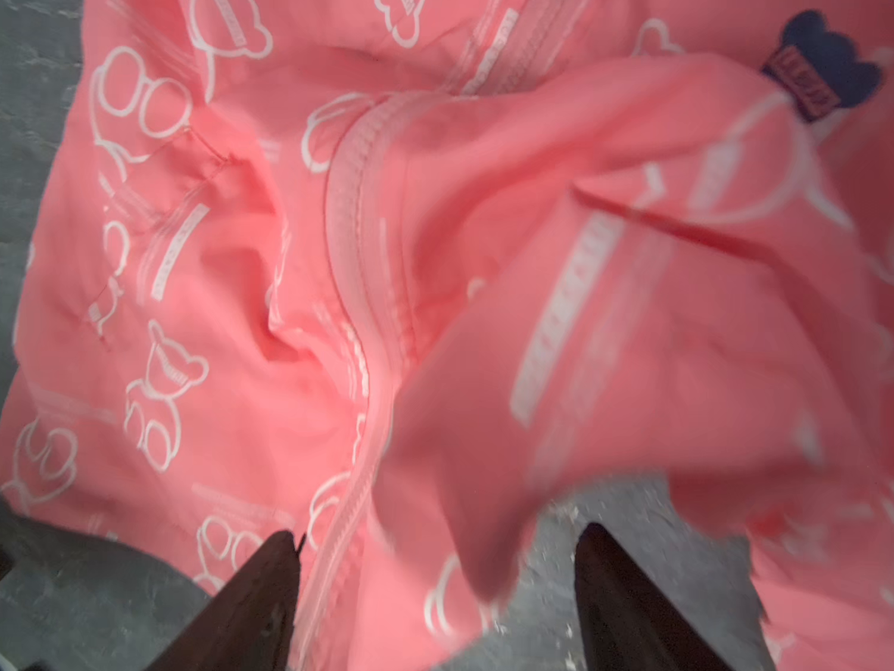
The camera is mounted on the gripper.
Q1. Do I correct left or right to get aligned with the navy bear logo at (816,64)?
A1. right

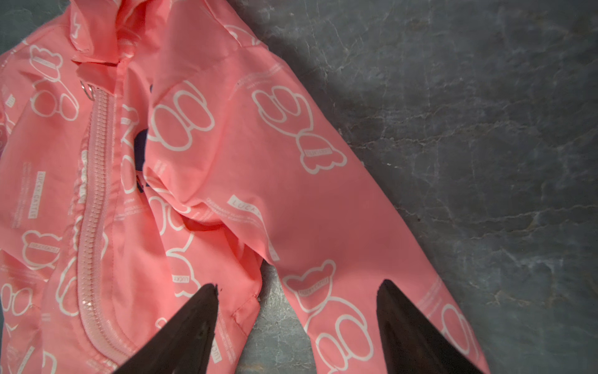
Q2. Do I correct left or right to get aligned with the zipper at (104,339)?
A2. left

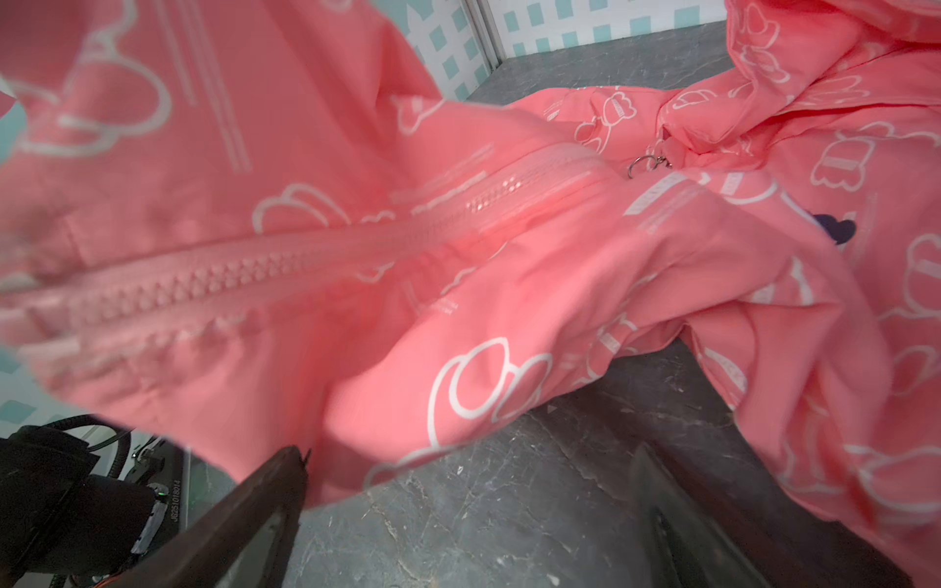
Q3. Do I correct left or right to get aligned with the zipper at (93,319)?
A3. left

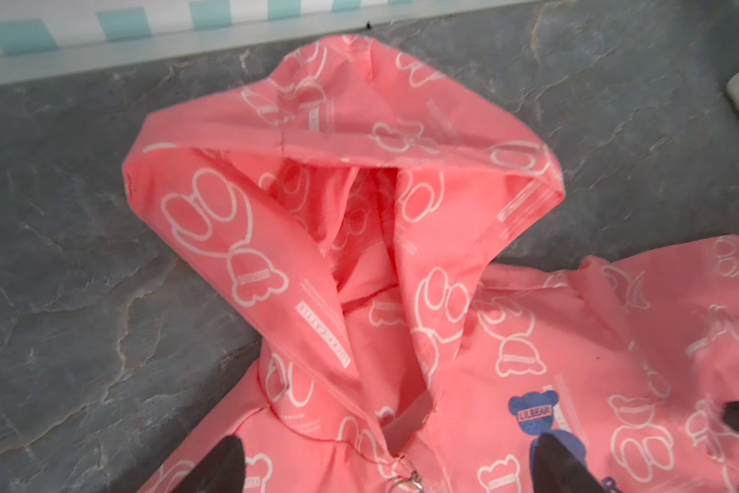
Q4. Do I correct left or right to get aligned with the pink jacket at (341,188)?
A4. left

